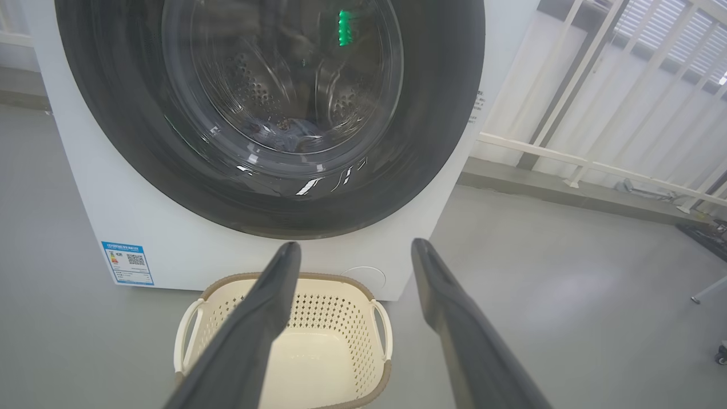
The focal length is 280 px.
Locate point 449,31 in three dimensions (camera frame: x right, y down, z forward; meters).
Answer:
(0.095, -0.189, 0.295)

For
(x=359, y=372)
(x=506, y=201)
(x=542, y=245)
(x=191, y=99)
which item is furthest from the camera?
(x=506, y=201)

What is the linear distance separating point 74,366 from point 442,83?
2.192ft

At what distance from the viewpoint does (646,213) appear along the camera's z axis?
148.5 centimetres

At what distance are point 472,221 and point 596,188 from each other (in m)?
1.063

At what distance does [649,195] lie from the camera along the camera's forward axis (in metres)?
1.655

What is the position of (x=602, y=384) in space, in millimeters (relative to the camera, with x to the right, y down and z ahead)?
(526, 396, 585)

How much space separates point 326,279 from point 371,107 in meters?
0.299

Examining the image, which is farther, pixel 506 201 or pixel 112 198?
pixel 506 201

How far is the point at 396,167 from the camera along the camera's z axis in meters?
0.385

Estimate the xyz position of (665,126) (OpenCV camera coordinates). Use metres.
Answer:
(1.639, -0.426, 1.406)

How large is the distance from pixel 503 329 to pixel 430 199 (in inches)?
16.33

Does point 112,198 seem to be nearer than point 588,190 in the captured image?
Yes

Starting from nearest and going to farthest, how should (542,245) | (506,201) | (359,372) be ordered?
(359,372) → (542,245) → (506,201)

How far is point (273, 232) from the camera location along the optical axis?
41.4 centimetres

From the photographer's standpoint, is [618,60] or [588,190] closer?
[618,60]

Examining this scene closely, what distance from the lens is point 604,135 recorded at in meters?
1.401

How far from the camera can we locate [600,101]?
4.263 feet

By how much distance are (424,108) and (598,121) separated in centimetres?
154.0

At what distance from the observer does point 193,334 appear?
37.0 cm

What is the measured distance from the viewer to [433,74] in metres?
0.323

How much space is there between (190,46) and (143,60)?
2.19 inches

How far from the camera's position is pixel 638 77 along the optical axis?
124.2 centimetres
